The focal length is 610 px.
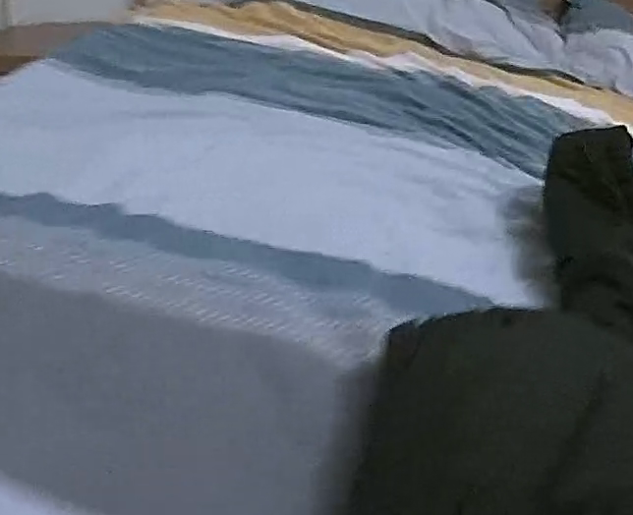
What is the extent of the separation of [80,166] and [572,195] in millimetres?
436

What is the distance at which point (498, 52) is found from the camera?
1161mm

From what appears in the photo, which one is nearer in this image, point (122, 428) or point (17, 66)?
point (122, 428)

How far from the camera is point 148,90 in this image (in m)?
0.731

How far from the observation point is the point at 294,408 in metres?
0.329

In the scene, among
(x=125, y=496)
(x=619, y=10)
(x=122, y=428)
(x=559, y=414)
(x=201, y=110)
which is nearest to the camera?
(x=559, y=414)

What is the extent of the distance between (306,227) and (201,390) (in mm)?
203

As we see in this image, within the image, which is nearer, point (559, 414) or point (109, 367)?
point (559, 414)

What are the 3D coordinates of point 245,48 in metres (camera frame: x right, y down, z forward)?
(-0.117, -0.352, 0.962)

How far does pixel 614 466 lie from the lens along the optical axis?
7.70 inches

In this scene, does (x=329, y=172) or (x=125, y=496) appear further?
(x=329, y=172)

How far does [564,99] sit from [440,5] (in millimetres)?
358

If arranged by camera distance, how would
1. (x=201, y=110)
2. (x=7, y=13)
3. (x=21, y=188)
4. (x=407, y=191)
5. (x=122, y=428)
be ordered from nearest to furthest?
(x=122, y=428) → (x=21, y=188) → (x=407, y=191) → (x=201, y=110) → (x=7, y=13)

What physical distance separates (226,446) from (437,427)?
0.383 ft

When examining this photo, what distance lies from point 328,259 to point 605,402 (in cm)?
26.6

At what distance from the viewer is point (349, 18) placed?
1.169m

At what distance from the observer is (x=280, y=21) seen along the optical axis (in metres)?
1.127

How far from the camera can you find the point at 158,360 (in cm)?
34.4

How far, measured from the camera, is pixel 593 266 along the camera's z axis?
416mm

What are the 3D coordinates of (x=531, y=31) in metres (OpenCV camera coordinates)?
(0.453, -0.512, 1.199)

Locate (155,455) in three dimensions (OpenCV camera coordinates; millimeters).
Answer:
(-82, 98, 286)

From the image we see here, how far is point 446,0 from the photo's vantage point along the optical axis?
1.211 meters

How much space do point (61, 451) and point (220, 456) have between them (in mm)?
84
